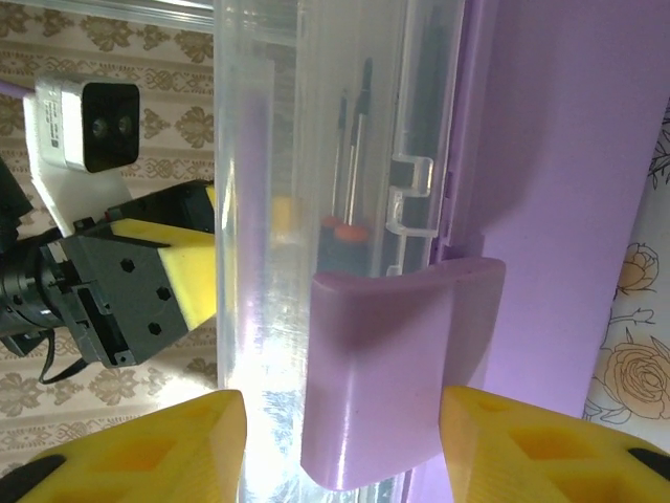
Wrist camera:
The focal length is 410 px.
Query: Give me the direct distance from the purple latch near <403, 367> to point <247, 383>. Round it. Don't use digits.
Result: six centimetres
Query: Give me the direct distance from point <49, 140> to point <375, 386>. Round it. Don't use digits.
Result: nineteen centimetres
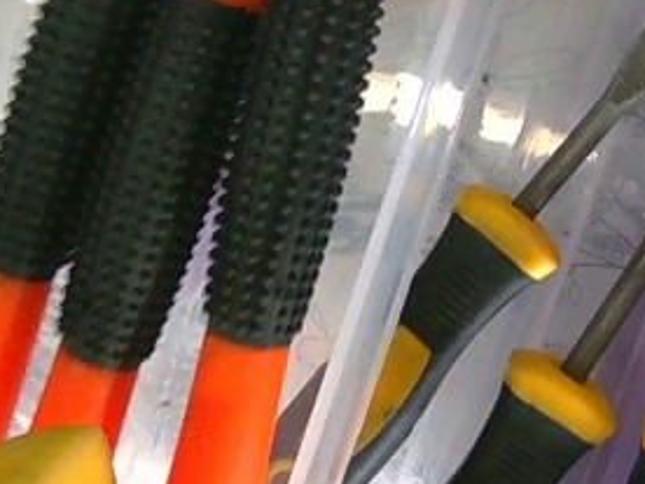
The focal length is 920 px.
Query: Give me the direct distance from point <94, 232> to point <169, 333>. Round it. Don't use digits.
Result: fifteen centimetres
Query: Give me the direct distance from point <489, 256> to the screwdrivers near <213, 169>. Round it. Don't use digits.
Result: four centimetres
